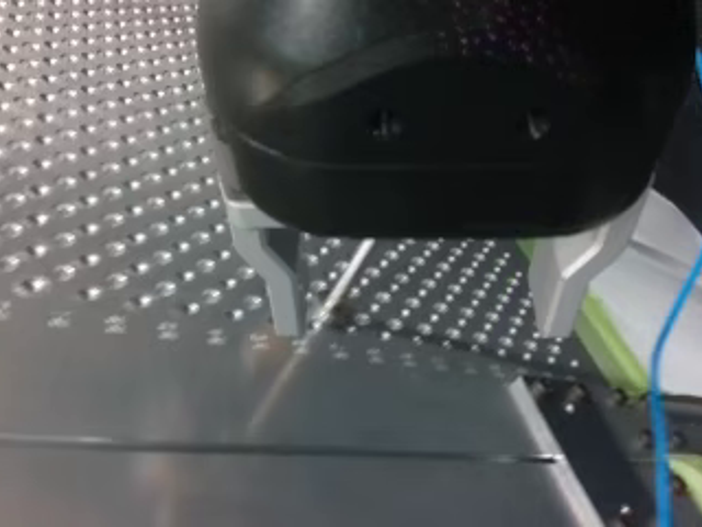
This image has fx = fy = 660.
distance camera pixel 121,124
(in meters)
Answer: Roughly 0.369 m.
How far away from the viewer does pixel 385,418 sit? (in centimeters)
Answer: That's 29.2 cm.
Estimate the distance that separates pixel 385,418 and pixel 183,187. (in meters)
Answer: About 0.160 m, straight-line.
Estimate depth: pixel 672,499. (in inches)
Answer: It's roughly 13.6 in from the lens.
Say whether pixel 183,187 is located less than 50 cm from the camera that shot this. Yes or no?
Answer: yes
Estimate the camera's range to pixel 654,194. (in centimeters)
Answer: It's 84.9 cm away.
